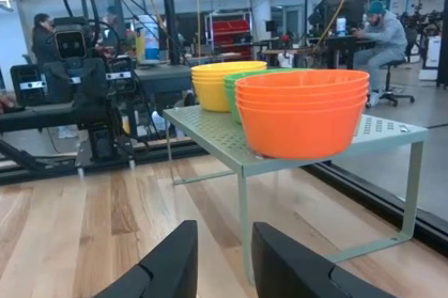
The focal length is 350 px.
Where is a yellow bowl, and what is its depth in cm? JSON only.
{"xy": [210, 92], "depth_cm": 52.8}
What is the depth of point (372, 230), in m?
0.443
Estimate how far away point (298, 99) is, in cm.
27.7
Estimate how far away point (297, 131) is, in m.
0.290
